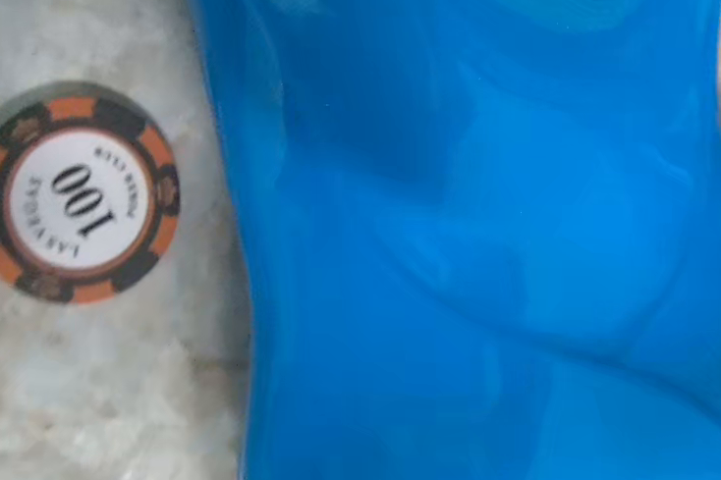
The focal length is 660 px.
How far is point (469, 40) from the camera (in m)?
0.127
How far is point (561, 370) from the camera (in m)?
0.134
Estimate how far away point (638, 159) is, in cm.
14.9
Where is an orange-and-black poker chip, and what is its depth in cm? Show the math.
Pixel: (75, 200)
Endpoints: (24, 107), (126, 289)
Apparent size = √((126 - 24)² + (289 - 107)²) = 209 px
Actual size ≈ 4.1 cm
Distance = focal length · actual size / apparent size = 660 · 4.1 / 209 = 12.9 cm
